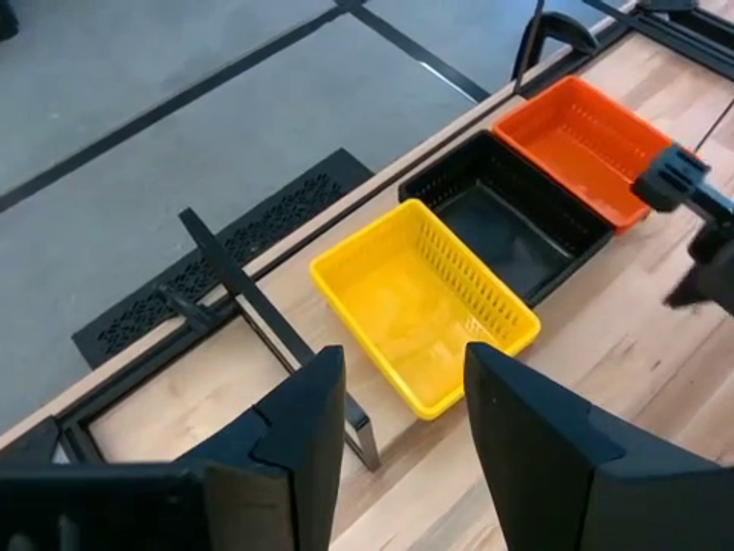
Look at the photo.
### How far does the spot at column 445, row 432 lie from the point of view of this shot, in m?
~0.449 meters

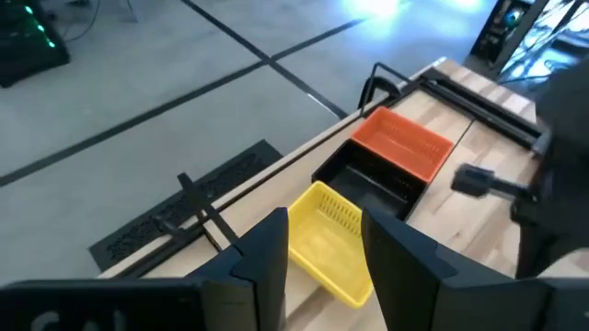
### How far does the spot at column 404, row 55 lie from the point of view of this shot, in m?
~2.505 meters

